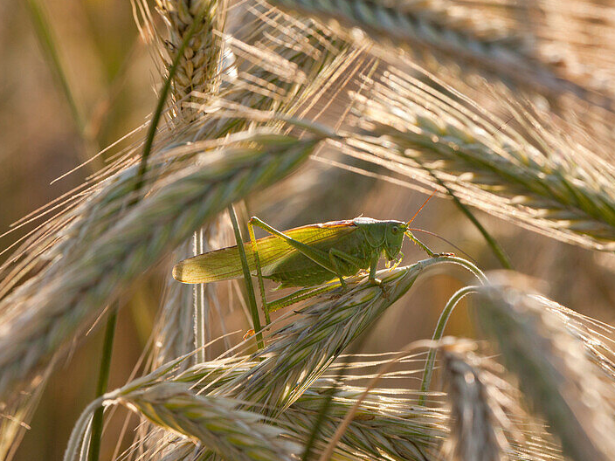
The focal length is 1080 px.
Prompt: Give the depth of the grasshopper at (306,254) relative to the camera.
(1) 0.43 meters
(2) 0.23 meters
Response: (2) 0.23 meters

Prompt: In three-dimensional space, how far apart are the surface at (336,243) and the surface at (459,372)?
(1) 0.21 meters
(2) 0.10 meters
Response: (2) 0.10 meters

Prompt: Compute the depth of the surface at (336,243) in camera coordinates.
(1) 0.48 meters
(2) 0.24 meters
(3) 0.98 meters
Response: (2) 0.24 meters

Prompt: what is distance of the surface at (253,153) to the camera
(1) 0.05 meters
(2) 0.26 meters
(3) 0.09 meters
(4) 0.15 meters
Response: (4) 0.15 meters

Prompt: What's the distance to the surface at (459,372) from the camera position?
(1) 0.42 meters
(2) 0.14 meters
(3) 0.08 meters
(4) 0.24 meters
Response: (2) 0.14 meters

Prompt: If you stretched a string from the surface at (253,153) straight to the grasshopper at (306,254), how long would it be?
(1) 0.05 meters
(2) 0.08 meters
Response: (2) 0.08 meters

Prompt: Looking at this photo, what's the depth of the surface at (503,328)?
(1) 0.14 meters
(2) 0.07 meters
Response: (1) 0.14 meters

